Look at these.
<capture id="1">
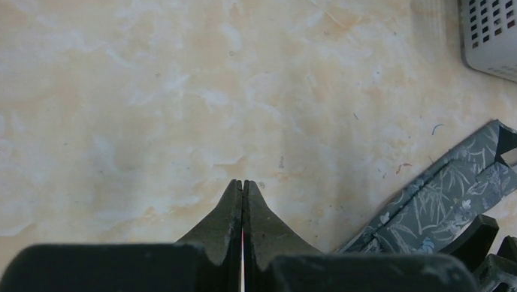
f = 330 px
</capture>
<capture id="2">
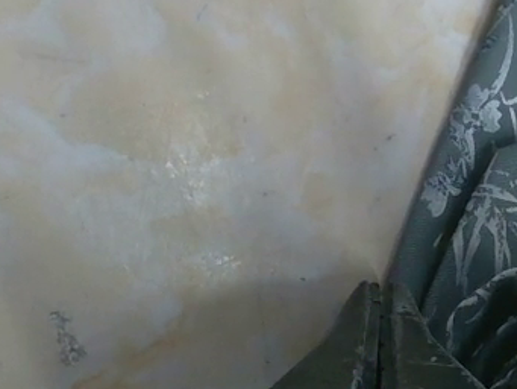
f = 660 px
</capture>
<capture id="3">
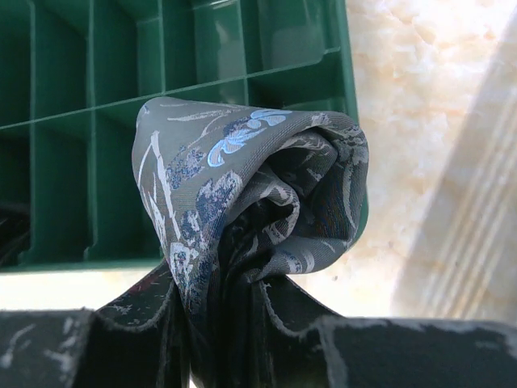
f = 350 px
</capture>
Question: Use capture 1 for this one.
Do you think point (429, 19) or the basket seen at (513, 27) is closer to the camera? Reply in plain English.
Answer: Comparing point (429, 19) with the basket seen at (513, 27), the nearer to the camera is the basket seen at (513, 27).

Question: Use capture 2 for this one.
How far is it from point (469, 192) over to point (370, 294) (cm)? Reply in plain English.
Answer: A straight line from point (469, 192) to point (370, 294) would be 3.9 cm long.

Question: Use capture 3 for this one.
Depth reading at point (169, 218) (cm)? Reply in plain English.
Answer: The z-distance from the camera to point (169, 218) is 9.2 cm.

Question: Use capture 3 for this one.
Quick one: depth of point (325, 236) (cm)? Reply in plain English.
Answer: The camera's distance to point (325, 236) comes out to 11.8 cm.

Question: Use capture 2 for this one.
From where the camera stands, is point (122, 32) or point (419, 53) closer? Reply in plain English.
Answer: Between point (122, 32) and point (419, 53), the one closer to the camera is point (122, 32).

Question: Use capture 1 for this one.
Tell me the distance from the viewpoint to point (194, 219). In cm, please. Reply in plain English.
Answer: The depth at point (194, 219) is 23.3 cm.

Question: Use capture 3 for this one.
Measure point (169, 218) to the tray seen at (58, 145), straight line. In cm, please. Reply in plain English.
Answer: Between point (169, 218) and the tray seen at (58, 145), the distance is 24.5 cm.

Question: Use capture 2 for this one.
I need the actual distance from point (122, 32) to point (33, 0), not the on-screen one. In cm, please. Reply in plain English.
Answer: The 3D distance between point (122, 32) and point (33, 0) comes to 1.5 cm.

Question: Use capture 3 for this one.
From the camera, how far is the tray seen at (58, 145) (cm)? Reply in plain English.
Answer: Looking through the camera, the tray seen at (58, 145) is about 28.2 cm away.

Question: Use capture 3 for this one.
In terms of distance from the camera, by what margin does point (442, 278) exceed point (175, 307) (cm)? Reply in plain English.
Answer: The depth of point (442, 278) exceeds that of point (175, 307) by 17.2 cm.

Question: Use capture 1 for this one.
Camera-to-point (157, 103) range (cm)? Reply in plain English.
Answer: Point (157, 103) sits 23.4 cm from the camera.

